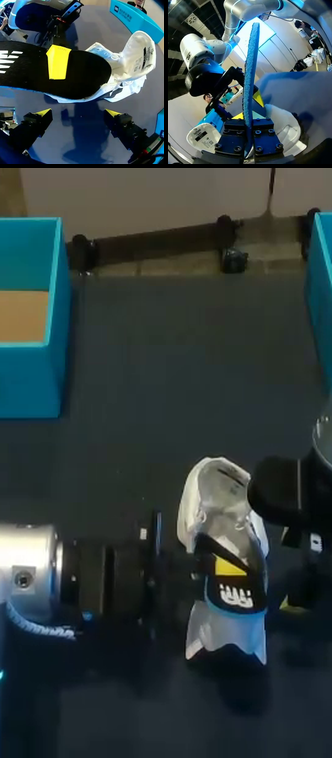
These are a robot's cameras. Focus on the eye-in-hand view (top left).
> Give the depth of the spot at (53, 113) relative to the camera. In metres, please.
Depth: 0.196 m.
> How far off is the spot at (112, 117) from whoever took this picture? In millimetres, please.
About 79 mm from the camera.
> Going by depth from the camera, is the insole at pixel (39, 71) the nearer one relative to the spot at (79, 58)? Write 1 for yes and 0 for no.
1
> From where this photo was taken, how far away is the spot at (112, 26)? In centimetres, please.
27.7 cm, roughly.
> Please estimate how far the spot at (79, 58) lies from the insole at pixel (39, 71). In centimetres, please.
It's about 5.0 cm.
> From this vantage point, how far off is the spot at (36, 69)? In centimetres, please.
Estimated at 6.4 cm.
